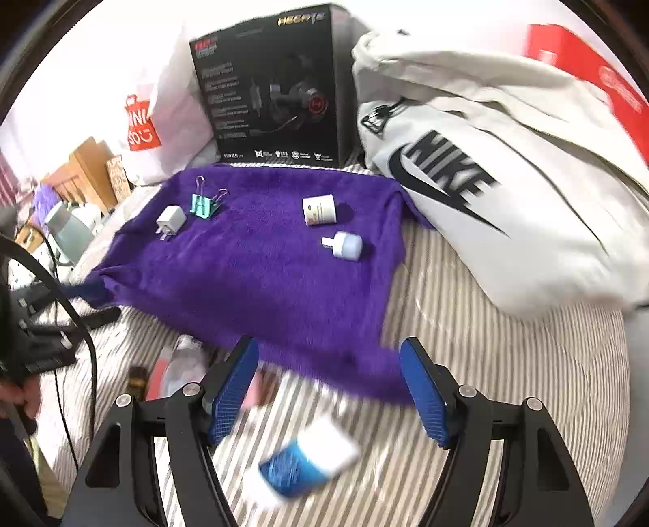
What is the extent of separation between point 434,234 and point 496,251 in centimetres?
9.2

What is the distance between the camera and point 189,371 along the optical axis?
15.4 cm

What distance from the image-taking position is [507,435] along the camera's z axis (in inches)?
2.22

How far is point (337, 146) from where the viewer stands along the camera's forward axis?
0.306 m

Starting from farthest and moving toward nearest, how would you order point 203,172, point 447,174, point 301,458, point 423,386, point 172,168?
1. point 172,168
2. point 203,172
3. point 447,174
4. point 301,458
5. point 423,386

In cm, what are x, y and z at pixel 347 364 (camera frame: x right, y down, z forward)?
(1.1, 5.5, 14.8)

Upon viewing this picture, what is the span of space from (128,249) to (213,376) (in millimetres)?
291

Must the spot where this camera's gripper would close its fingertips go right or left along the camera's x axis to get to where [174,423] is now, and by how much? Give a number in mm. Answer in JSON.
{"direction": "left", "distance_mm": 46}

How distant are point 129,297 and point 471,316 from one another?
33.2 cm

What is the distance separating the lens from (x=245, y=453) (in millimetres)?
146

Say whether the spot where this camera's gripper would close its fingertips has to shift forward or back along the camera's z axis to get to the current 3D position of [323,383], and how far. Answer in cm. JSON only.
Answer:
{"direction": "forward", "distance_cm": 4.8}

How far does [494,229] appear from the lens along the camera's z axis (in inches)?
6.33

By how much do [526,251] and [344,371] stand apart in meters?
0.155

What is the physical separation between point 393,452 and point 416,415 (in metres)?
0.032

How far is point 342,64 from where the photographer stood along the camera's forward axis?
0.216m

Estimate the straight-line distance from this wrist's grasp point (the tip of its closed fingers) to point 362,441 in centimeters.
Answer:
8.7

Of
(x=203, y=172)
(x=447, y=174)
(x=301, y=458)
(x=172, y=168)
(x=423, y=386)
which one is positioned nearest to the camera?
(x=423, y=386)

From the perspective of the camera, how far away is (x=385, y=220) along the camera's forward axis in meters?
0.230

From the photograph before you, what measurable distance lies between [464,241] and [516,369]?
4.95 inches

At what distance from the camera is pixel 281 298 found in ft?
0.709

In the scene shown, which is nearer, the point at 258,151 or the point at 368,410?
the point at 368,410

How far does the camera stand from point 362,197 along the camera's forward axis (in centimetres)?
26.2

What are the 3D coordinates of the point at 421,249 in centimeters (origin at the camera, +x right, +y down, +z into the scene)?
(9.5, -2.7, 24.4)

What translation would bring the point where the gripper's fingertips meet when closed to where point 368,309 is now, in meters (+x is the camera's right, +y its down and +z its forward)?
(0.027, -0.012, 0.050)

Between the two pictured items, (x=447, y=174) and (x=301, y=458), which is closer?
(x=301, y=458)

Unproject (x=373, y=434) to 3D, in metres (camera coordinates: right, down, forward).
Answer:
(0.032, 0.115, 0.153)
